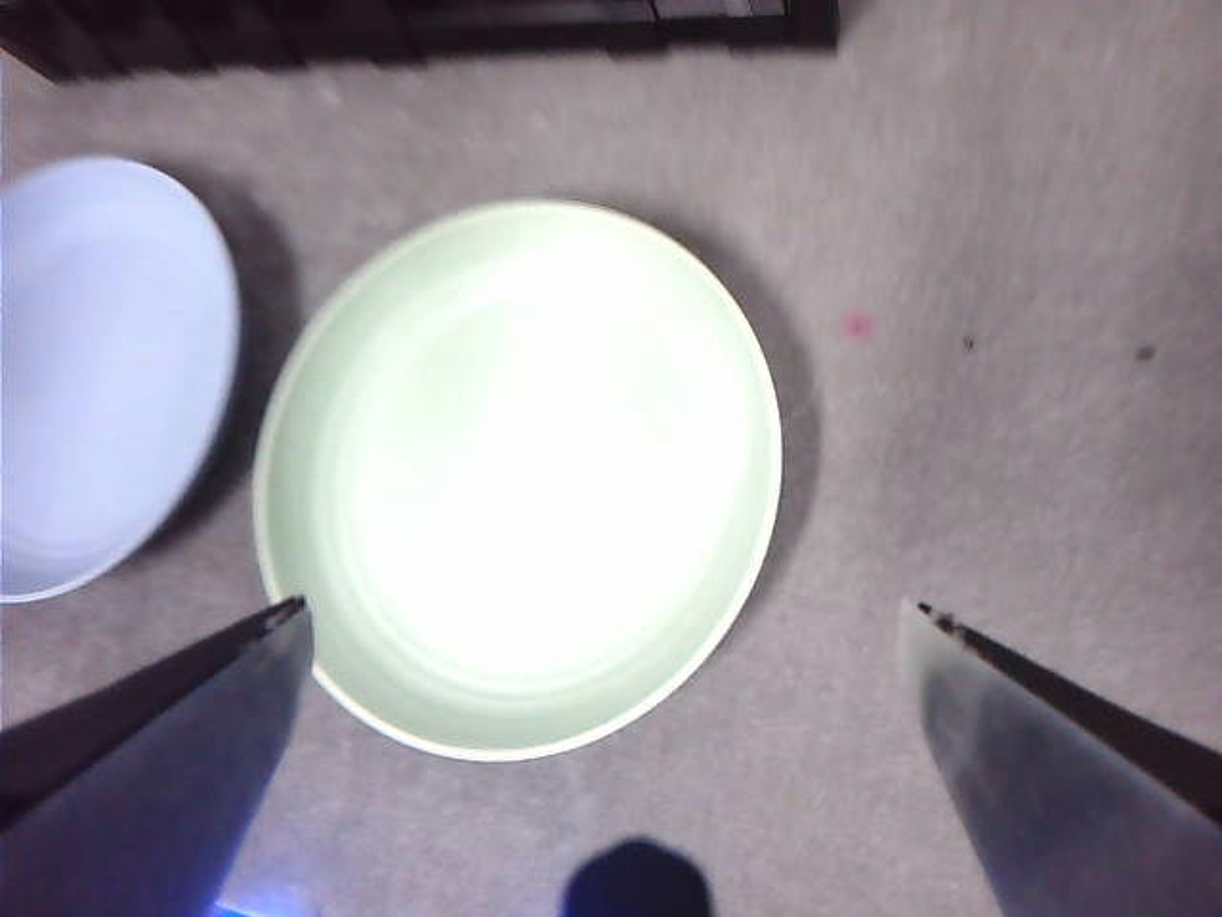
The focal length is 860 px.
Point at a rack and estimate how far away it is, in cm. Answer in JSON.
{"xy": [421, 29], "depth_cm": 36.6}
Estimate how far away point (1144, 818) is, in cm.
8.5
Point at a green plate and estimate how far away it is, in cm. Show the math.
Location: (518, 476)
Endpoints: (387, 247), (652, 710)
Apparent size = sqrt((652 - 387)**2 + (710 - 247)**2) = 533 px
Real size ~ 20.4 cm
Depth = focal length * real size / apparent size = 860 * 20.4 / 533 = 32.9 cm
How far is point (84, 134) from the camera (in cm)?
43.4
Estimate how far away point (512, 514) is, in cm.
32.7
